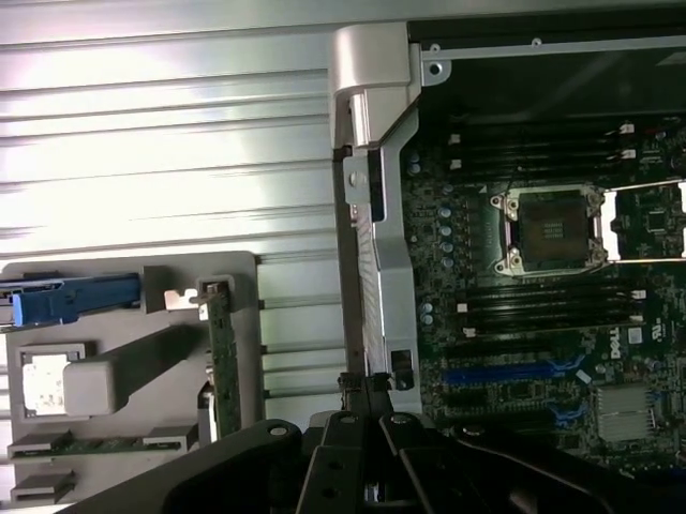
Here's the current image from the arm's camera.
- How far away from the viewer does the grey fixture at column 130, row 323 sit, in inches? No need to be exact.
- 14 in
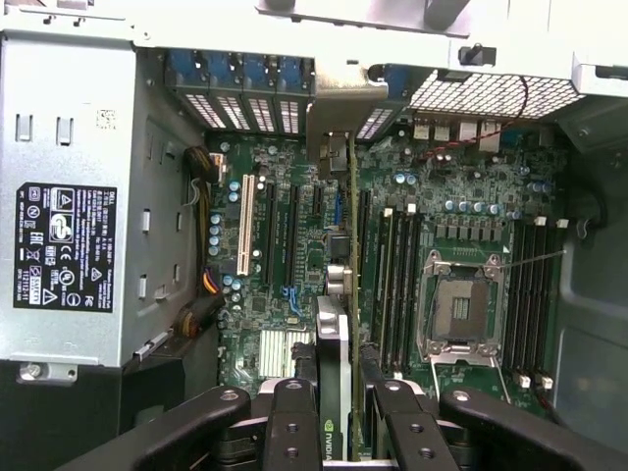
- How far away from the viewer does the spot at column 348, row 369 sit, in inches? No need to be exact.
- 5 in
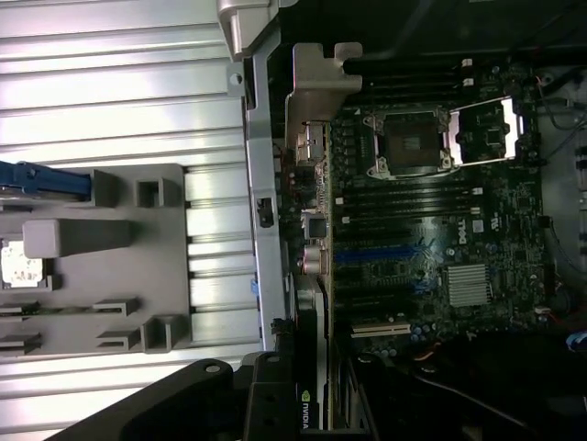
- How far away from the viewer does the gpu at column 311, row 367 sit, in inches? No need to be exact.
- 5 in
